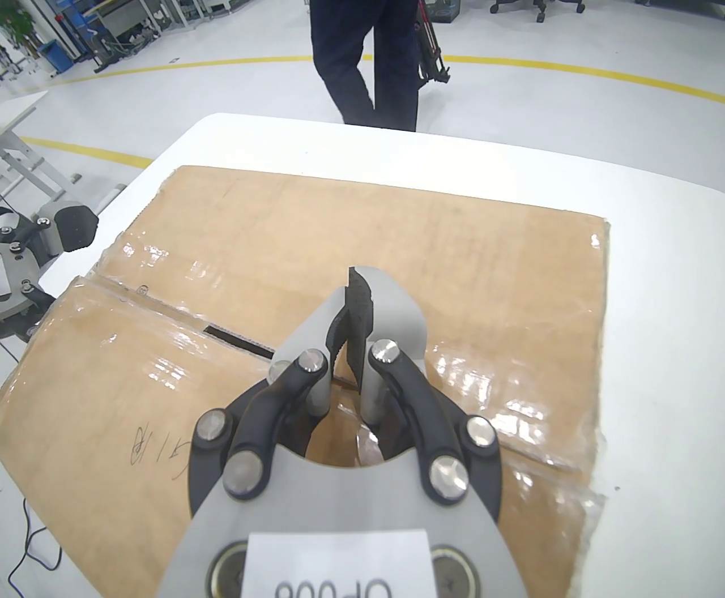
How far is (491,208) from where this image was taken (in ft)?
0.47

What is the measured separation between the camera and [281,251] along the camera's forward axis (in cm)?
16.4

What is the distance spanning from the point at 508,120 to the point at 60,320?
66.64 inches

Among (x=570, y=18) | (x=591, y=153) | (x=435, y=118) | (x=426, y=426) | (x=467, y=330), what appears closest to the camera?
(x=426, y=426)

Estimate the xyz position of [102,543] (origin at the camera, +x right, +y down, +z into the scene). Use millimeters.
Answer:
(-107, 108, 105)

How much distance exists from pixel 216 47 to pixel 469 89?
2.83 meters

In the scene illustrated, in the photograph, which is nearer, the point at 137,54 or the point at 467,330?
the point at 467,330

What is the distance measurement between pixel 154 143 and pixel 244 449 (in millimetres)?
2600

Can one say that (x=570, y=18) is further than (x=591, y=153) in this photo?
Yes

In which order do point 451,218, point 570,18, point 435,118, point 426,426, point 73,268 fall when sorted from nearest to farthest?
point 426,426 < point 451,218 < point 73,268 < point 435,118 < point 570,18

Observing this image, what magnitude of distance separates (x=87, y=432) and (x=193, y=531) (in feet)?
0.44

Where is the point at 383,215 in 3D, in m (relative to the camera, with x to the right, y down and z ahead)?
(0.018, -0.045, 0.158)

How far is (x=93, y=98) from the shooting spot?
2.87 meters

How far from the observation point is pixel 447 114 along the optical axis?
137.3cm

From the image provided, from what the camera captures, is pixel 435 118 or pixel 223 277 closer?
pixel 223 277

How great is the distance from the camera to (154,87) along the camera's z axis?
249.8 centimetres

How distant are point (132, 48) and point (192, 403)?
550.2 cm

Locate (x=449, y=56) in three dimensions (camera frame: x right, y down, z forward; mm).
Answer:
(633, -1516, 1638)

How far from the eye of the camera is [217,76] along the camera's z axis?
2.27 metres

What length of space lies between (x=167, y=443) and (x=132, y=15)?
18.661 feet

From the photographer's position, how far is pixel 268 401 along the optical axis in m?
0.07

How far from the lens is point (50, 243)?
0.24 metres

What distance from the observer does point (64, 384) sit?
146 mm
